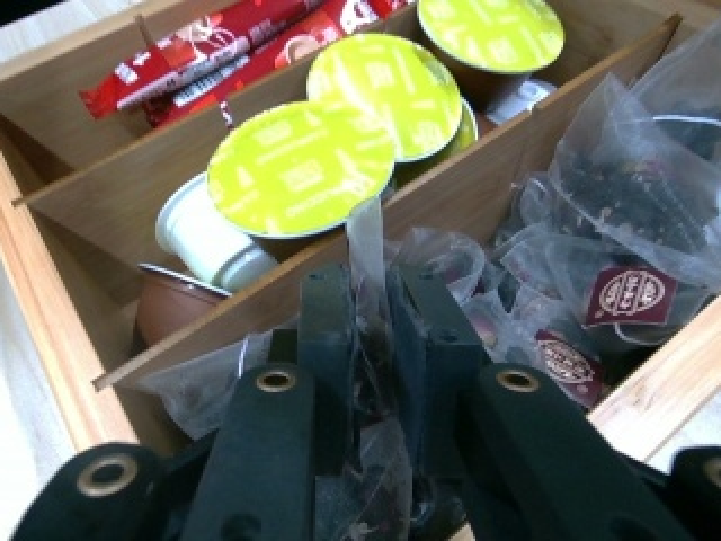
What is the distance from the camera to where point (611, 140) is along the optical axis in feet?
0.456

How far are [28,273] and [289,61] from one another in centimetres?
11.2

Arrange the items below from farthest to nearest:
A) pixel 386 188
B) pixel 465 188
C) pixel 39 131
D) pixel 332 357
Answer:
1. pixel 39 131
2. pixel 465 188
3. pixel 386 188
4. pixel 332 357

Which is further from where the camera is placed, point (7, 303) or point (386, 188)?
point (7, 303)

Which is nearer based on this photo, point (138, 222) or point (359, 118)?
point (359, 118)

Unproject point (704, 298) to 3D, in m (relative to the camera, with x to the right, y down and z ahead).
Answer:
(0.082, 0.007, 0.123)

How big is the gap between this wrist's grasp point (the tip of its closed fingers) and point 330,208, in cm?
2.6

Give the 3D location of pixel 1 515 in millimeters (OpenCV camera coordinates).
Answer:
(-124, 85, 160)

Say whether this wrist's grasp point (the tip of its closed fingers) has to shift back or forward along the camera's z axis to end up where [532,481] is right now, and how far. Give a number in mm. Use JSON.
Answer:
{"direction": "back", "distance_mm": 61}

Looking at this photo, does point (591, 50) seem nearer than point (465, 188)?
No

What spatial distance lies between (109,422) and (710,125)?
181 mm

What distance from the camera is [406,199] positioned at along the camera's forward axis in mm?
135

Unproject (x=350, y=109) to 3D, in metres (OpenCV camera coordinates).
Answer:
(-0.003, -0.048, 0.146)

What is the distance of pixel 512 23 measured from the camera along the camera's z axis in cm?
17.7

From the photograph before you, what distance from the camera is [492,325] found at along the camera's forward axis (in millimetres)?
140

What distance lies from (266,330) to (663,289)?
10.1cm

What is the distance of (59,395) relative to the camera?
105 mm

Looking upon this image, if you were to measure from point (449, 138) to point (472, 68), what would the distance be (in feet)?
0.089

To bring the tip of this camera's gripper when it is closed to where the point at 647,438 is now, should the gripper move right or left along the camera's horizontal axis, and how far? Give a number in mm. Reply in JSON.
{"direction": "right", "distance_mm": 55}

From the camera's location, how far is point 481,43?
170mm

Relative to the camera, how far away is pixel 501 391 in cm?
6.6

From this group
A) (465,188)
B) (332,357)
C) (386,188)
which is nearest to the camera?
(332,357)

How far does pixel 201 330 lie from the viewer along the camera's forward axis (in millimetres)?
114

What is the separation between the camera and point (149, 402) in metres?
0.107

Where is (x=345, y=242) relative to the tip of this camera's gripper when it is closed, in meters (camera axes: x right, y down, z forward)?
(-0.004, -0.014, 0.014)

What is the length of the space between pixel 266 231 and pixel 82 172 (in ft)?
0.226

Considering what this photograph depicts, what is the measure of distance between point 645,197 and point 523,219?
0.037 meters
